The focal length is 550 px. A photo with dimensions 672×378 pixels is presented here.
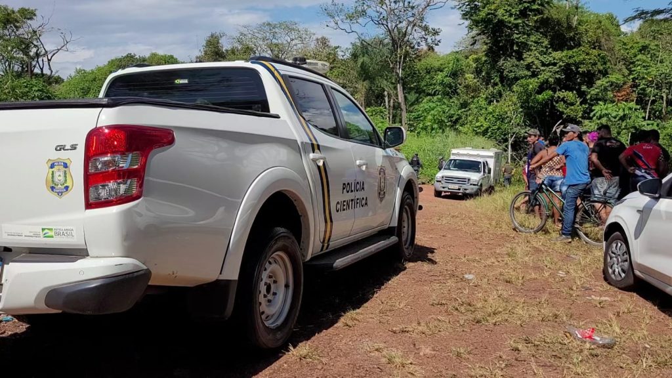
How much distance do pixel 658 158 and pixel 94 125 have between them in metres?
8.47

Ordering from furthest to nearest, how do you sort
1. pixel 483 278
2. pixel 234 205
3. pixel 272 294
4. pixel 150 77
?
1. pixel 483 278
2. pixel 150 77
3. pixel 272 294
4. pixel 234 205

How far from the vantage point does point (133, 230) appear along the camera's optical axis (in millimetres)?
2479

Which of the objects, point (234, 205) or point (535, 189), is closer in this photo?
point (234, 205)

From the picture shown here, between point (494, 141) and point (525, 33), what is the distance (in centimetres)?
569

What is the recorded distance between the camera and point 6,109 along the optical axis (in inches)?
105

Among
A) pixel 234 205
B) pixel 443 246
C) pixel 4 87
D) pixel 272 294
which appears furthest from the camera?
pixel 4 87

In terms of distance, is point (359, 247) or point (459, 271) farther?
point (459, 271)

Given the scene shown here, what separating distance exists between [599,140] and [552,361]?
22.1ft

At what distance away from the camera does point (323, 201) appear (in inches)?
164

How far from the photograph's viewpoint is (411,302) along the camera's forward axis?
5031 mm

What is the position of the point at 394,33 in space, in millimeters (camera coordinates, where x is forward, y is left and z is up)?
(36688, -3947, 10431)

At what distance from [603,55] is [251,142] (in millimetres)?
27701

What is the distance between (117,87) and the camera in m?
4.77

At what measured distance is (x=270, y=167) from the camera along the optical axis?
3432 mm

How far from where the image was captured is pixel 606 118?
22.8m

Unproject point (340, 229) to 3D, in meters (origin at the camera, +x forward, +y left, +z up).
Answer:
(4.61, -0.04, -0.34)

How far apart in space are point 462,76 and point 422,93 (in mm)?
5743

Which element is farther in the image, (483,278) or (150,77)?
(483,278)

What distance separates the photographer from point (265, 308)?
11.8 feet

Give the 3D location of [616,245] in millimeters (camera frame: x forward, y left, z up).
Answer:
(5875, -3019, -604)

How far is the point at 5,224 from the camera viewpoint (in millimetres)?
2557

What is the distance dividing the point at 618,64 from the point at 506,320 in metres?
27.8
